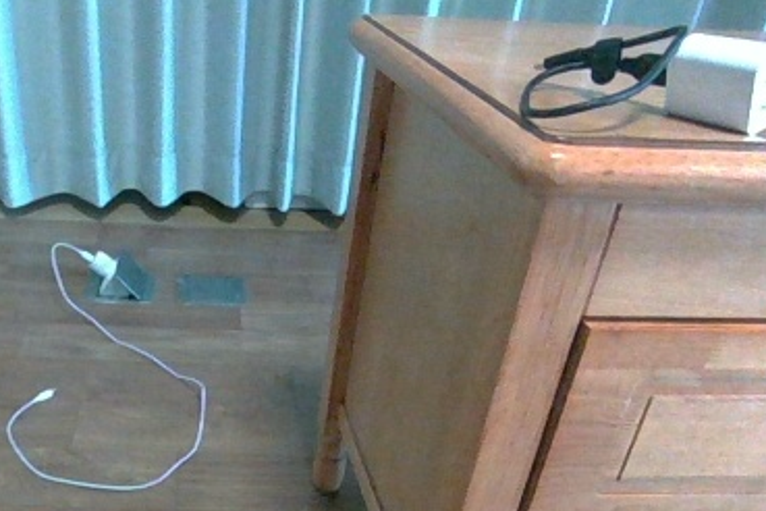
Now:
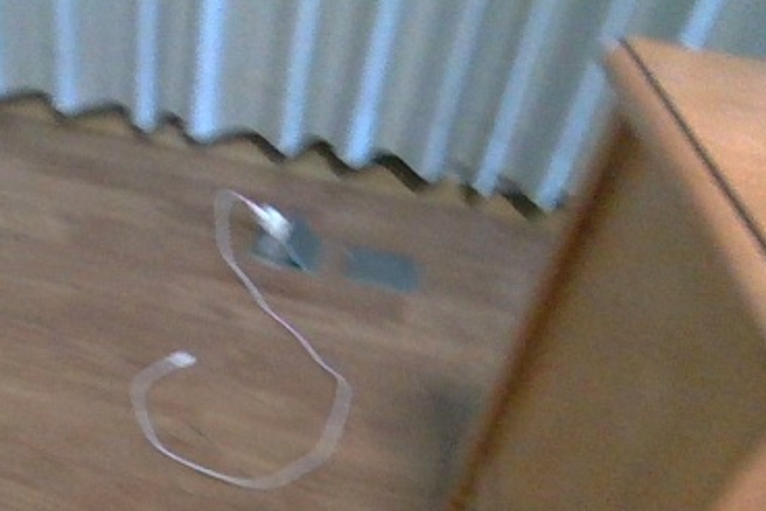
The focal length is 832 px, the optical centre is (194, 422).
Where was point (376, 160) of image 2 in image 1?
[185, 199]
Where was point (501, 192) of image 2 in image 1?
[302, 208]
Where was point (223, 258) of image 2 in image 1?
[65, 303]
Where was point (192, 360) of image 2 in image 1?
[55, 394]
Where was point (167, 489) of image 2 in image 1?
[56, 509]
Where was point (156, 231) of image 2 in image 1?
out of view
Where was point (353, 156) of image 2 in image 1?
[164, 199]
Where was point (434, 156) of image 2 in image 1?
[236, 187]
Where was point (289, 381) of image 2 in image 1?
[150, 395]
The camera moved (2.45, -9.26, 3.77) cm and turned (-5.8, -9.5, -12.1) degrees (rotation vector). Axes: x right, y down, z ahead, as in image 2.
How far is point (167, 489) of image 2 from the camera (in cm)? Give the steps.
Match in image 1: (56, 509)
Lens distortion: small
With the camera's turn undone = (56, 509) rotated by (5.8, 9.5, 12.1) degrees = (189, 408)
Disparity in y = 408 - 489 = -81 px
Pixels from centre = 408 - 422 = -14 px
Depth = (focal length * move down - pixels from centre * move ahead) / disparity = (832 * (-9.26) - (-14) * 3.77) / (-81) = (-7704.32 - (-52.78)) / (-81) = -7651.54 / (-81) = 94.5 cm
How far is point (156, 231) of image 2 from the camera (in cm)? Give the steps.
Match in image 1: out of view, so can't triangulate
Depth ≈ 146.4 cm
